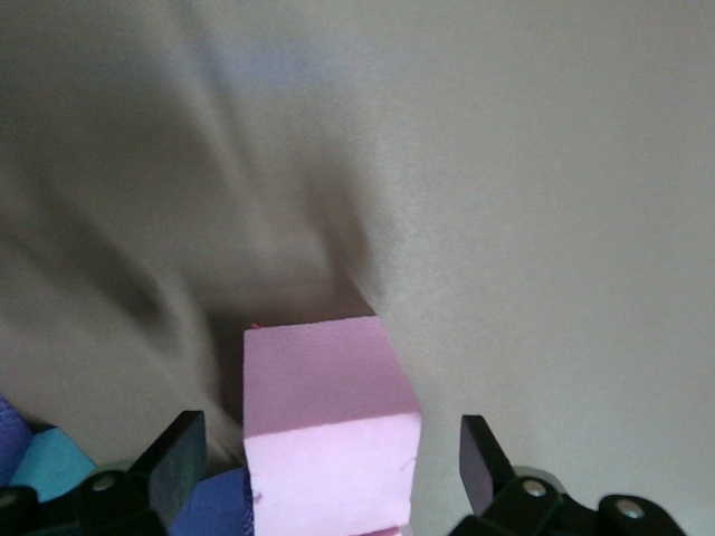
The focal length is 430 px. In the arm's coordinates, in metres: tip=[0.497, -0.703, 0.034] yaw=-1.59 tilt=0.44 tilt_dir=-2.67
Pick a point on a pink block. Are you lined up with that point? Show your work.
Pink block: pixel (331, 408)
Going straight down, the gripper lands at: (333, 436)
Offset right in the image ≈ -0.002 m
Offset up in the image ≈ 0.029 m
Image right, in the arm's axes = (cos(yaw), sin(yaw)) = (cos(-1.59), sin(-1.59)) = (-0.019, -1.000)
Image up, in the arm's axes = (-sin(yaw), cos(yaw)) = (1.000, -0.019)
Move = offset right × image right + offset up × image up = -0.002 × (-0.019, -1.000) + 0.029 × (1.000, -0.019) = (0.029, 0.001) m
Target = tip + move = (0.497, -0.703) + (0.029, 0.001) = (0.526, -0.702) m
Length of the move = √(0.029² + 0.001²) = 0.029 m
Lined up (within 0.02 m)? 0.029 ≥ 0.02, so no
